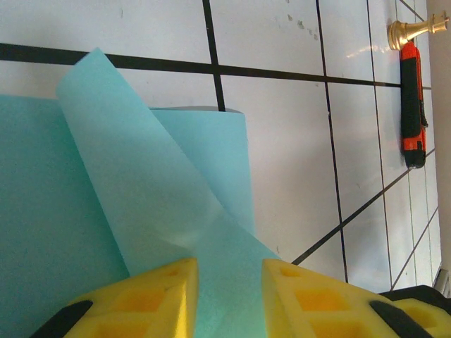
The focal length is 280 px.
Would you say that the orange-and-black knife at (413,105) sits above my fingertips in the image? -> Yes.
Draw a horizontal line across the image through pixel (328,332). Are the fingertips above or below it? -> Above.
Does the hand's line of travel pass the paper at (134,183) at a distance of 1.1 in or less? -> No.
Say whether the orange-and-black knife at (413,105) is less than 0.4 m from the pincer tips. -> Yes.
